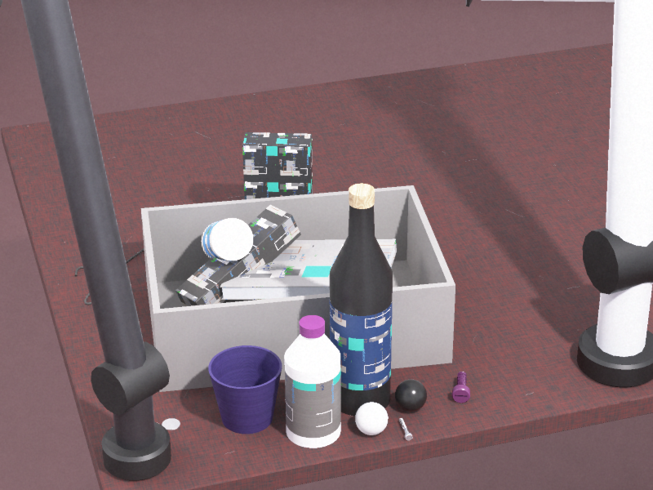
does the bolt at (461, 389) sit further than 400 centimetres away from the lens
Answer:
No
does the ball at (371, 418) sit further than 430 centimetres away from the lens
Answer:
No
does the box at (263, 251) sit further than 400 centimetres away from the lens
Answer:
No
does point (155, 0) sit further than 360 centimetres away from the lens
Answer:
Yes
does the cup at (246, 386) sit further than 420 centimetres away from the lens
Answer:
No
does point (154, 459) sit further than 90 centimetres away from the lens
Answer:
Yes
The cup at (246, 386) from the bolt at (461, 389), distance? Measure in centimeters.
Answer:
27 centimetres
